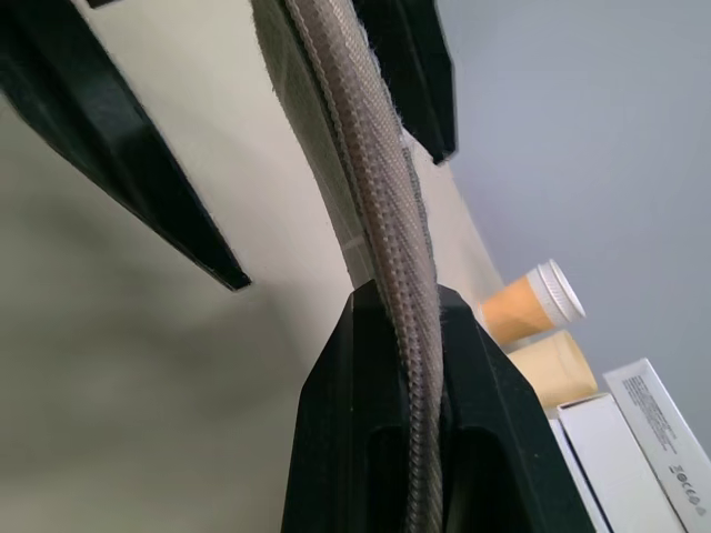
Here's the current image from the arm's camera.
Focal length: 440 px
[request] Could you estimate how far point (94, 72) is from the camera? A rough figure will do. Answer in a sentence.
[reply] It's about 7 centimetres away.
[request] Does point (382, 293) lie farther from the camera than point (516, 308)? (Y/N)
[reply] N
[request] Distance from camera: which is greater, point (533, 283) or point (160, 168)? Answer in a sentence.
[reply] Point (533, 283) is the more distant one.
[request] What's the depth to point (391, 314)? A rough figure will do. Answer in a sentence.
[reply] The camera is 7 centimetres from point (391, 314).
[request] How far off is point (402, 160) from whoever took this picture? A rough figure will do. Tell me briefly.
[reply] Close to 6 centimetres.
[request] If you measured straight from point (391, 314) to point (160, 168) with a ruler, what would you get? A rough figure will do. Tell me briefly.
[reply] Looks like 5 centimetres.
